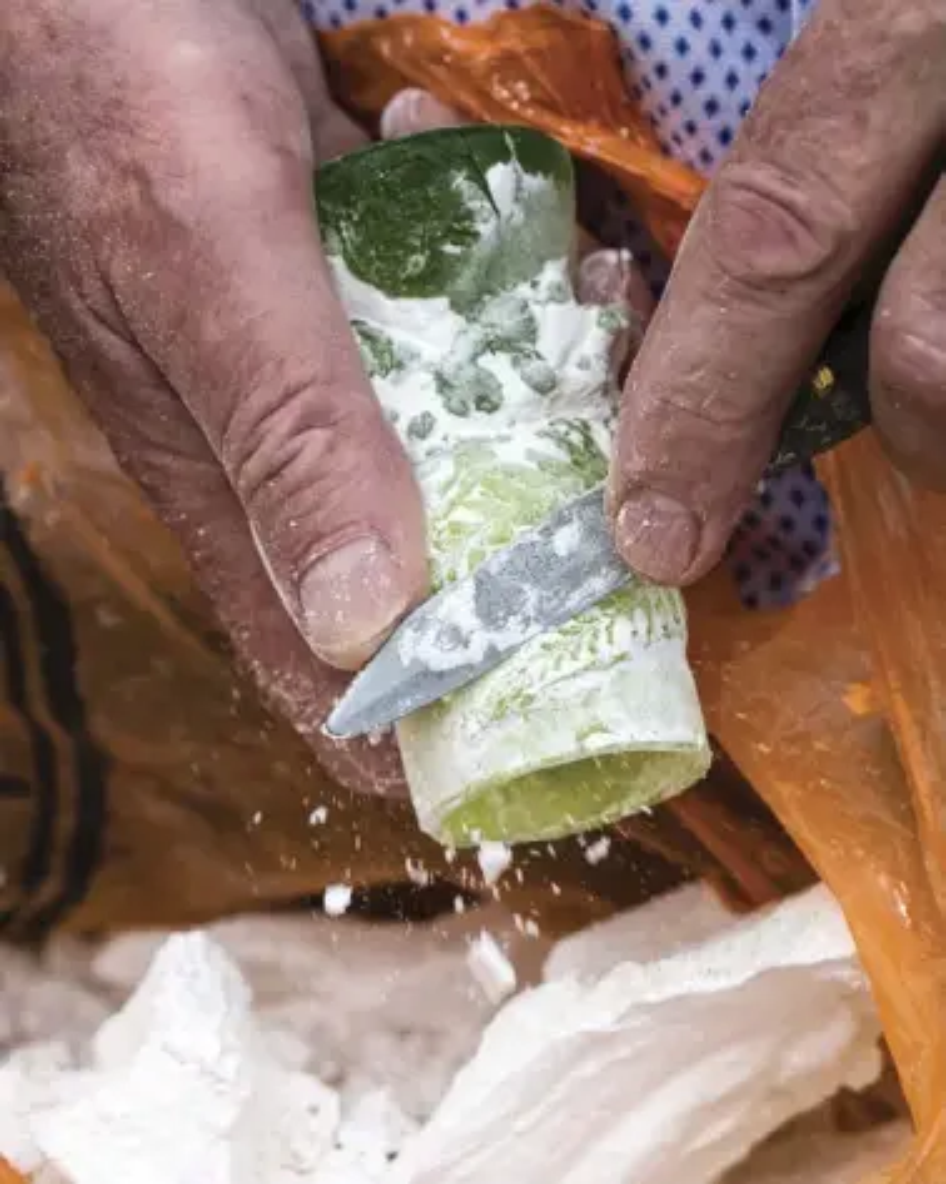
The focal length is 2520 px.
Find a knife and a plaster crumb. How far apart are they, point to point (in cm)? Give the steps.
Knife: pixel (561, 571), depth: about 32.5 cm
Plaster crumb: pixel (491, 967), depth: about 42.7 cm
Offset across the image: about 6.7 cm
Depth offset = 42.7 - 32.5 = 10.2 cm
Straight-line distance = sqrt(offset across the image^2 + depth offset^2) = sqrt(6.7^2 + 10.2^2) = 12.2 cm
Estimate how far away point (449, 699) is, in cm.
32.9
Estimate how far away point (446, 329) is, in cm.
34.8
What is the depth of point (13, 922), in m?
0.445
